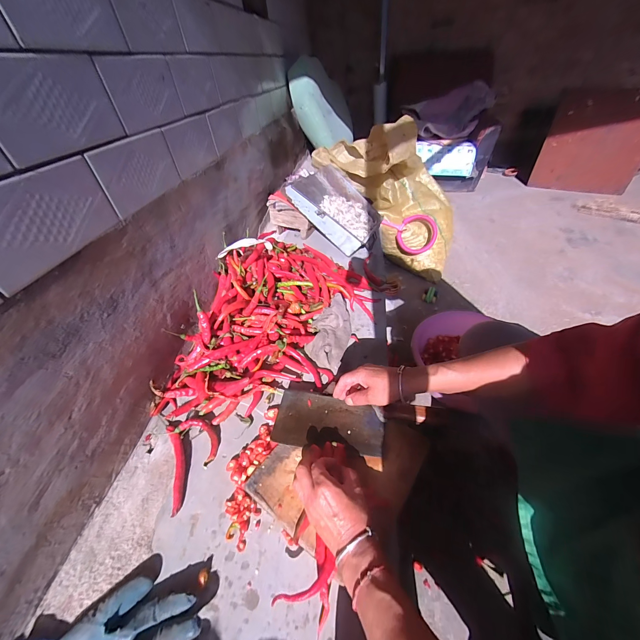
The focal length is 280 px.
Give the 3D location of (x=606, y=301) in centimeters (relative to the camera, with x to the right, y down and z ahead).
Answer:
(126.4, -8.2, 125.5)

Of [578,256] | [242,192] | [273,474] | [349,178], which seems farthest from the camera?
[578,256]

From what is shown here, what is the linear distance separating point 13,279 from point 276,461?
41.8 cm

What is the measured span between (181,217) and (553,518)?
82.5 cm

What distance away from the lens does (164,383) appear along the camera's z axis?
593mm

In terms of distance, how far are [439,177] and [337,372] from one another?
6.919ft

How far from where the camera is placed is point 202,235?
717 mm

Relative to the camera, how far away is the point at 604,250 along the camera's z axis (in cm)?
153.7

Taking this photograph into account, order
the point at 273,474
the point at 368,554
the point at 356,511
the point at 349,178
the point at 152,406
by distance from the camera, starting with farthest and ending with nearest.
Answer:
the point at 349,178 → the point at 152,406 → the point at 273,474 → the point at 356,511 → the point at 368,554

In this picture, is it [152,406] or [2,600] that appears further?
[152,406]

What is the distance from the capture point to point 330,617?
1.151 feet

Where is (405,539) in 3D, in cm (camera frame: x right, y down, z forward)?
(17.8, 45.8, 59.4)

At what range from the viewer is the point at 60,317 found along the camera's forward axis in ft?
1.262

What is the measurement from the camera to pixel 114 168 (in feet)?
1.530

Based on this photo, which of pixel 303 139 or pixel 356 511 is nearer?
pixel 356 511

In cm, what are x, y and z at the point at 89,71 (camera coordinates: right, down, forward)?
(-34.3, -37.0, 42.3)

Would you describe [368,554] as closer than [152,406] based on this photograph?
Yes

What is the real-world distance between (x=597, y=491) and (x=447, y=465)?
0.370 metres

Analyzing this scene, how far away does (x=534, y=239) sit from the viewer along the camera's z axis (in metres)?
1.592

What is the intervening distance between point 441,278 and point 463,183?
4.742ft

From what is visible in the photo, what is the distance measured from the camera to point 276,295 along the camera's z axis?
2.603 ft

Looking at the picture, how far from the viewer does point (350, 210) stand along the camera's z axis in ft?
3.468

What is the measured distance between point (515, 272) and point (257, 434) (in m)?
1.390
